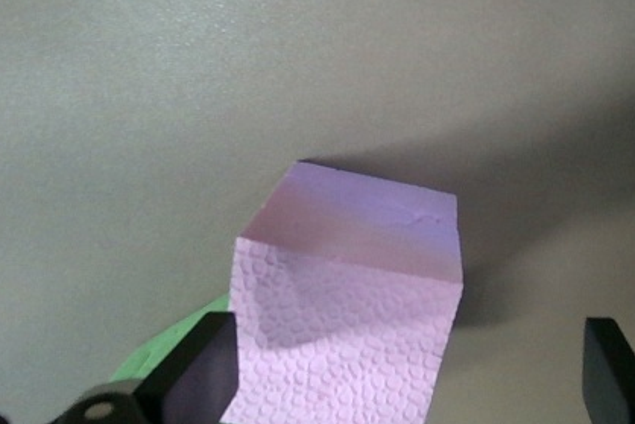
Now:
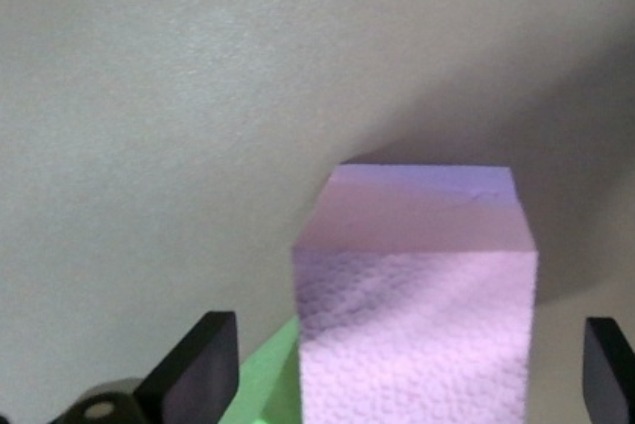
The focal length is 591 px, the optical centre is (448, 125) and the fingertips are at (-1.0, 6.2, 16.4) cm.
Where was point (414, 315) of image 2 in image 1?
[339, 321]
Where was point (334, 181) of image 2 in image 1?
[289, 178]
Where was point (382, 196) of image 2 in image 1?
[331, 202]
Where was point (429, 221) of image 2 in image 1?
[371, 235]
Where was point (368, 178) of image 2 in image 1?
[322, 181]
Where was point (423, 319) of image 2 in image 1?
[346, 327]
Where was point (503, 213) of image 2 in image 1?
[441, 240]
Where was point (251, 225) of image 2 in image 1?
[200, 201]
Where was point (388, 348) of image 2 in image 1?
[308, 347]
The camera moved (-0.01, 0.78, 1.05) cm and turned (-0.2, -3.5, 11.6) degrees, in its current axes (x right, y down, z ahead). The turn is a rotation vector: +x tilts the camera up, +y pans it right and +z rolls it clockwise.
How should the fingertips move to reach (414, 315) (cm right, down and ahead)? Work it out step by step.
In image 1: (339, 321)
Lens distortion: small
Without the rotation = (339, 321) rotated by (0.2, 3.5, -11.6) degrees = (417, 331)
Disparity in y = 331 - 315 = 16 px
Pixels from centre = 331 - 125 = 206 px
Depth = (focal length · move down - pixels from centre · move ahead) / disparity = (591 · 0.78 - 206 · 1.05) / 16 = (460.98 - 216.3) / 16 = 244.68 / 16 = 15.3 cm
Right of the camera = (x - centre x) · depth / focal length = (414 - 448) · 15.3 / 591 = -0.9 cm
Down from the camera = (y - centre y) · depth / focal length = (315 - 125) · 15.3 / 591 = 4.9 cm
From the fingertips = (right, down, depth) - fingertips = (-0.9, 4.9, 15.3) - (-1.0, 6.2, 16.4) = (0.1, -1.3, -1.1) cm
Between the fingers? maybe
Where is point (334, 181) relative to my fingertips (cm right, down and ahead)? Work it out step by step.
In image 1: (289, 178)
Lens distortion: small
Without the rotation = (289, 178) rotated by (0.2, 3.5, -11.6) degrees = (340, 202)
Disparity in y = 202 - 181 = 21 px
Pixels from centre = 202 - 125 = 77 px
Depth = (focal length · move down - pixels from centre · move ahead) / disparity = (591 · 0.78 - 77 · 1.05) / 21 = (460.98 - 80.85) / 21 = 380.13 / 21 = 18.1 cm
Right of the camera = (x - centre x) · depth / focal length = (334 - 448) · 18.1 / 591 = -3.5 cm
Down from the camera = (y - centre y) · depth / focal length = (181 - 125) · 18.1 / 591 = 1.7 cm
From the fingertips = (right, down, depth) - fingertips = (-3.5, 1.7, 18.1) - (-1.0, 6.2, 16.4) = (-2.5, -4.5, 1.7) cm
Between the fingers? no
